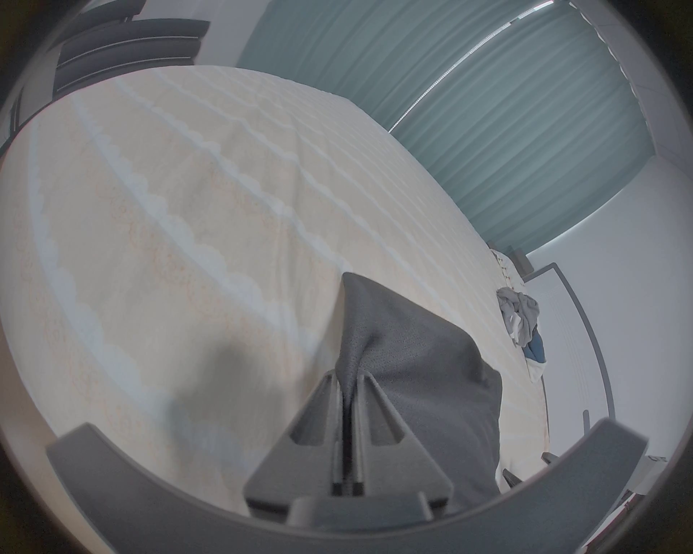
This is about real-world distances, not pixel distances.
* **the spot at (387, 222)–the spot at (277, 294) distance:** 19.5 cm
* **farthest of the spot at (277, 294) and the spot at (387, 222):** the spot at (387, 222)
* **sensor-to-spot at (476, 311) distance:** 34.2 cm
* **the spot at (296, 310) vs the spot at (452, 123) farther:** the spot at (452, 123)
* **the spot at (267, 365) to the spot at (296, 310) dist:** 3.8 cm
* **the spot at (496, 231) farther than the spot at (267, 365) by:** 129.7 cm
